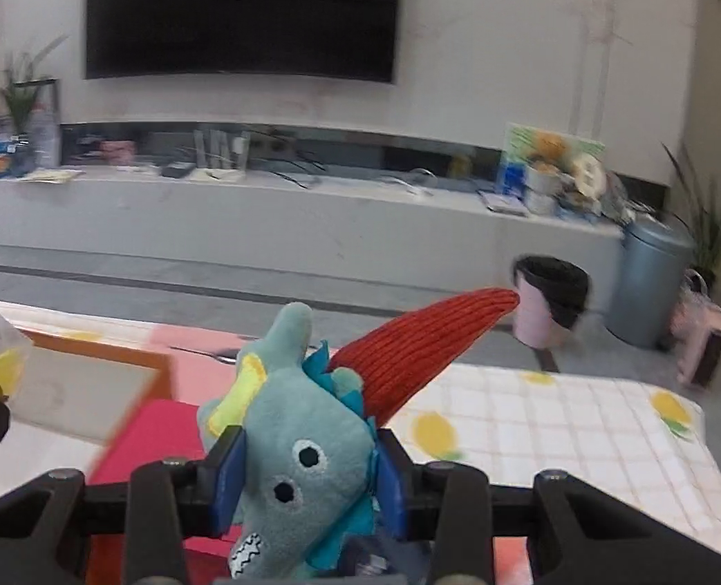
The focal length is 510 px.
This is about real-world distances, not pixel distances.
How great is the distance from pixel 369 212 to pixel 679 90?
51.30 inches

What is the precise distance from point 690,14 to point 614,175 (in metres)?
0.751

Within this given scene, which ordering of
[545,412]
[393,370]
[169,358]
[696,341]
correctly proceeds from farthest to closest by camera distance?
[696,341] > [545,412] > [169,358] > [393,370]

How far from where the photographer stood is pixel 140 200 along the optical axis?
1.685 metres

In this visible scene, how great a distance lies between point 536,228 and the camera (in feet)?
5.317

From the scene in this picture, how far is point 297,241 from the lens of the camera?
170.5cm

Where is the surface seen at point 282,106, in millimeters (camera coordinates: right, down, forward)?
(-270, -670, 1762)

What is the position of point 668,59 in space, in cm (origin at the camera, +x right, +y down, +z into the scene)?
(116.8, -87.8, 154.4)

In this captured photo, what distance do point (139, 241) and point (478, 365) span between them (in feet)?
4.058

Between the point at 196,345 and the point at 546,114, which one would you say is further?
the point at 546,114

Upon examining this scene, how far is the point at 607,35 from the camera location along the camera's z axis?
154.4 cm

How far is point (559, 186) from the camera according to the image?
1.691m

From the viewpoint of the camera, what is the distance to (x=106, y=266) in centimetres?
170.0

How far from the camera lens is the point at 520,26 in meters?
1.568

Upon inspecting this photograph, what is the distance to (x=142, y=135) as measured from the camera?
1839 millimetres

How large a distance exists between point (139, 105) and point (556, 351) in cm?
171.4

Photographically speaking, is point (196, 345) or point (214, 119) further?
point (214, 119)
